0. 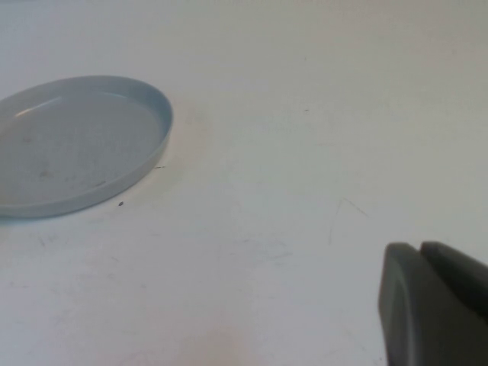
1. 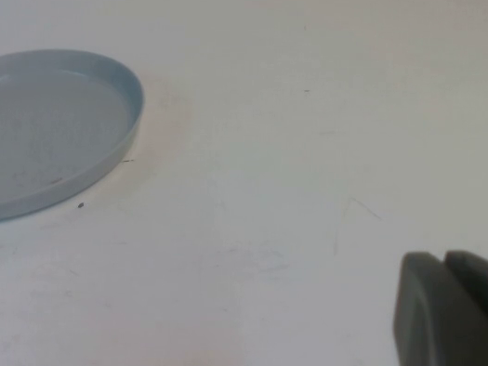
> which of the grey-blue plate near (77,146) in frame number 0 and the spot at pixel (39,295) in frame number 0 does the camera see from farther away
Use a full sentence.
My answer is the grey-blue plate near (77,146) in frame number 0.
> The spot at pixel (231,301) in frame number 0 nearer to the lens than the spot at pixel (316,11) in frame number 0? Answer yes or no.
yes
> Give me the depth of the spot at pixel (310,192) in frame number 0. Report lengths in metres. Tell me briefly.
It's roughly 0.35m from the lens.
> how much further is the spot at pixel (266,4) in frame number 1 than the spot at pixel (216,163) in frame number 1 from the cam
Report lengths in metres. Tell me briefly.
0.20m, approximately.
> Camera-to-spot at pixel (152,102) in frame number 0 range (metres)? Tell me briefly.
It's 0.45m away.
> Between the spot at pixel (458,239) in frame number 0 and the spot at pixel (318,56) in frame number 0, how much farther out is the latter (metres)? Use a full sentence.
The spot at pixel (318,56) in frame number 0 is 0.23m farther back.
